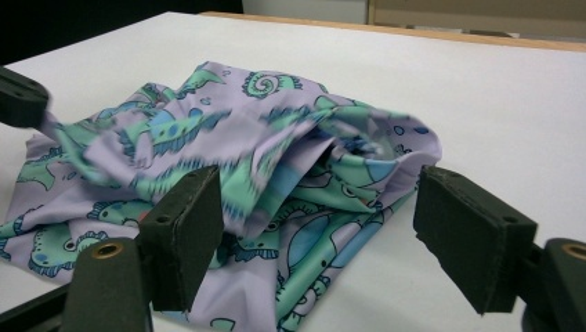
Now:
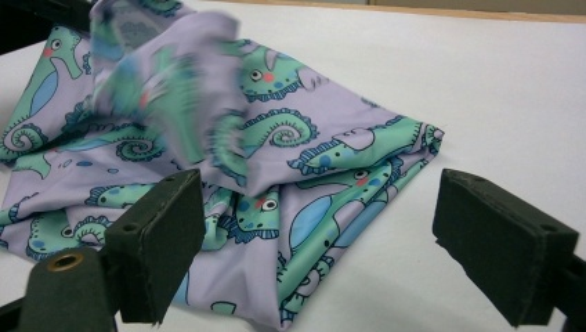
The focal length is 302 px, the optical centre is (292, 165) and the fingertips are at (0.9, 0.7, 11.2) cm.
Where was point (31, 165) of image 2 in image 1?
[34, 176]
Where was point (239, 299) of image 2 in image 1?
[238, 316]
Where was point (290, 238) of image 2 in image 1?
[289, 258]
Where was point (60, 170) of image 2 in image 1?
[64, 183]
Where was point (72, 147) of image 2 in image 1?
[75, 158]
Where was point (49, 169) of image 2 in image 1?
[53, 181]
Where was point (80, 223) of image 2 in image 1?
[81, 238]
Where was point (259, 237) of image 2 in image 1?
[259, 256]
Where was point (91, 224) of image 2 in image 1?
[93, 238]
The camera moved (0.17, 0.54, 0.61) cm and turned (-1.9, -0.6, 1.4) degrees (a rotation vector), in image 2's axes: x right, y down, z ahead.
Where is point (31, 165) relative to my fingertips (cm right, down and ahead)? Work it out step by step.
In image 1: (34, 176)
Lens distortion: small
Corrected for the turn = (34, 176) rotated by (1.9, 0.6, -1.4) degrees = (40, 172)
Shift in x = 40 - 31 = 9 px, too small to triangulate
Depth by eye: about 20.8 cm
Right of the camera: about -18.2 cm
Down from the camera: about 0.0 cm
Offset = (right, down, depth) - fingertips = (-18.2, 0.0, 20.8) - (0.9, 0.7, 11.2) = (-19.1, -0.7, 9.6) cm
Between the fingers? no
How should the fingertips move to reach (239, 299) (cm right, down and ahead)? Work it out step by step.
In image 1: (238, 316)
Lens distortion: small
Corrected for the turn = (238, 316) rotated by (1.9, 0.6, -1.4) degrees = (246, 305)
Shift in x = 246 - 239 = 7 px, too small to triangulate
Depth by eye: about 11.9 cm
Right of the camera = (x - centre x) * depth / focal length = (239 - 292) * 11.9 / 302 = -2.1 cm
Down from the camera = (y - centre y) * depth / focal length = (299 - 165) * 11.9 / 302 = 5.3 cm
Offset = (right, down, depth) - fingertips = (-2.1, 5.3, 11.9) - (0.9, 0.7, 11.2) = (-3.0, 4.6, 0.7) cm
Between the fingers? no
